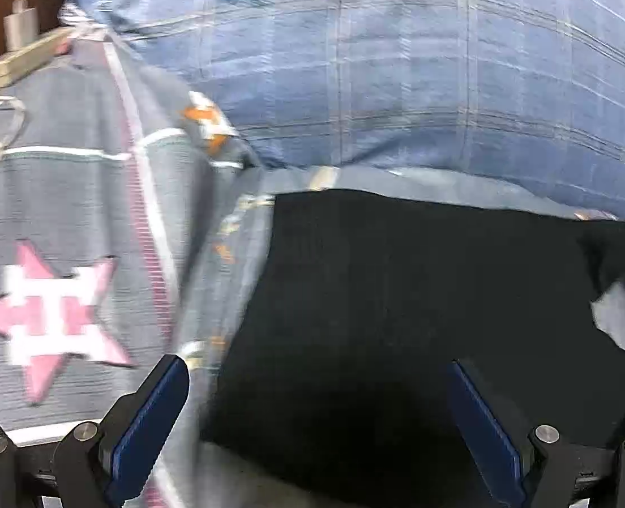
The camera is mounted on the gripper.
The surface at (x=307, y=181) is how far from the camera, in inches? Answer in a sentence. The distance between the camera and the surface at (x=307, y=181) comes out to 15.5 inches.
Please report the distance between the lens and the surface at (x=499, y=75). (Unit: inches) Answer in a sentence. The surface at (x=499, y=75) is at a depth of 13.9 inches.
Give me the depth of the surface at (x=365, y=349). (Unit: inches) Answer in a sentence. The camera sees the surface at (x=365, y=349) at a depth of 8.8 inches.
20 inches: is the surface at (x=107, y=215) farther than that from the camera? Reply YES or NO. NO
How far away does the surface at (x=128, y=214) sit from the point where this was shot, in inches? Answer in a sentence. Along the camera's viewing axis, the surface at (x=128, y=214) is 9.2 inches out.
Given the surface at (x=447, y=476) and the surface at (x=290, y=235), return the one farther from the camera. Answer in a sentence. In this photo, of the surface at (x=447, y=476) and the surface at (x=290, y=235), the more distant one is the surface at (x=290, y=235).
